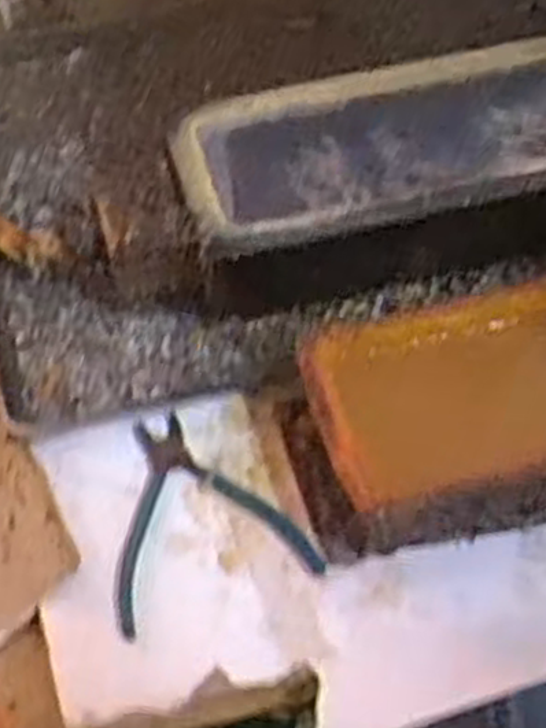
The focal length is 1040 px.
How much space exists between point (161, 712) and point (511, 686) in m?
0.195

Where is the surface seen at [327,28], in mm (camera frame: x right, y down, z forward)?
(48, -302, 947)

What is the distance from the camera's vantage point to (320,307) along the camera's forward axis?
0.752 m

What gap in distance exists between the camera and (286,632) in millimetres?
606

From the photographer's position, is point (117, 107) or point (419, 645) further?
point (117, 107)

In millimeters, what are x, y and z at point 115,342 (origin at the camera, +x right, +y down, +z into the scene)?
(-111, -15, 733)

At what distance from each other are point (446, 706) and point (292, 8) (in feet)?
2.691

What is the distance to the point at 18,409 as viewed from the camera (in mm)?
692

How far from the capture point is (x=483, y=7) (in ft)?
3.793

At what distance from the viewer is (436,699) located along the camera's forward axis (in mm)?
565

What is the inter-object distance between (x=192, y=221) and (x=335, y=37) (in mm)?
336

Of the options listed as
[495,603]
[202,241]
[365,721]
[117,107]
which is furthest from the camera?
[117,107]

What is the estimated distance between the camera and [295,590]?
24.43 inches

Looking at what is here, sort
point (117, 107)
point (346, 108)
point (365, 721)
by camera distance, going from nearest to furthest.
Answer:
1. point (365, 721)
2. point (346, 108)
3. point (117, 107)

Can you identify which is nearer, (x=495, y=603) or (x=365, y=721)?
(x=365, y=721)

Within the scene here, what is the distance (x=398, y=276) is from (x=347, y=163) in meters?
0.087

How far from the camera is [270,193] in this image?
2.317 feet

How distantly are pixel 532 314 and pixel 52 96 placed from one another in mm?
453

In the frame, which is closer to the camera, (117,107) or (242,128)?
(242,128)

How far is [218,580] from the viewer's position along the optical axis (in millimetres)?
622

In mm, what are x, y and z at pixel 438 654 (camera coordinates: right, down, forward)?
(94, 166, 596)

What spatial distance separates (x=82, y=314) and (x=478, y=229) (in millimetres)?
286

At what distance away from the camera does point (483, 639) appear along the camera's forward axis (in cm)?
60.4
